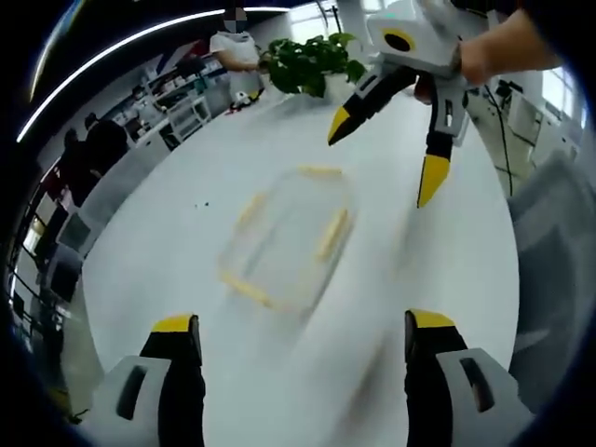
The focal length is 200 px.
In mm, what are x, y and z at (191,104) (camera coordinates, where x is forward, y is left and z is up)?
(2110, 1592, 1707)

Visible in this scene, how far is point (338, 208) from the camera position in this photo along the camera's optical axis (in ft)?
0.994

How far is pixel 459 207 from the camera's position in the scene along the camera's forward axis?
24.9cm

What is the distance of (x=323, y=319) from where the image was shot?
0.205 m

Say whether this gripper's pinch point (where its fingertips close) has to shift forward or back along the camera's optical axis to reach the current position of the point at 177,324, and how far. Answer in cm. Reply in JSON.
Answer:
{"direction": "back", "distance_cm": 4.9}

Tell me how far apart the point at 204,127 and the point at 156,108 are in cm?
301.6

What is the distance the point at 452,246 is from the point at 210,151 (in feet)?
2.255

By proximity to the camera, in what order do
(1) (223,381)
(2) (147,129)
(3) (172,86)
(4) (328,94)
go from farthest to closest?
(3) (172,86)
(2) (147,129)
(4) (328,94)
(1) (223,381)

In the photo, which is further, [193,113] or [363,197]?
[193,113]

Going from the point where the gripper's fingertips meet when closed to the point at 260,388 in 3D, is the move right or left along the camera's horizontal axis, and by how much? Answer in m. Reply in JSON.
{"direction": "left", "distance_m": 0.046}

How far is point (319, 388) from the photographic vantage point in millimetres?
155

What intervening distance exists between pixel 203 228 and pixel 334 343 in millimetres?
301

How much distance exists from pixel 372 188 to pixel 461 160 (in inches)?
9.63

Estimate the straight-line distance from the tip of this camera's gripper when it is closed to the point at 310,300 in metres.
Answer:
0.107

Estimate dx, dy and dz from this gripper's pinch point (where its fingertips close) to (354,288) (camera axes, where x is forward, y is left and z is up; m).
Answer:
(0.097, -0.064, -0.026)

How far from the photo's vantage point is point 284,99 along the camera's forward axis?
78.0 cm

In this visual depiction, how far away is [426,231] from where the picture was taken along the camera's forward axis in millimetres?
243

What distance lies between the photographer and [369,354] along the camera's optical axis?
0.555 feet

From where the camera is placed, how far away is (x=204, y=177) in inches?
18.53

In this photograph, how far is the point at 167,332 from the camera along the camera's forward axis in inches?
2.59

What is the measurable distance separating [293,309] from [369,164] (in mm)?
291

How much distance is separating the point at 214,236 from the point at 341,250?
218 mm

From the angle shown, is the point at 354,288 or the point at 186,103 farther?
the point at 186,103

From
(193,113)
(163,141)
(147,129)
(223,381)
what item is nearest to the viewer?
(223,381)

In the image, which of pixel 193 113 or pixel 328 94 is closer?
pixel 328 94

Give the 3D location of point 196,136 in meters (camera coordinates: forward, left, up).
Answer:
(0.770, 0.505, 0.415)

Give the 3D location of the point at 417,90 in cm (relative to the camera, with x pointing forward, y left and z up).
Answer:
(16.4, -13.6, 15.8)
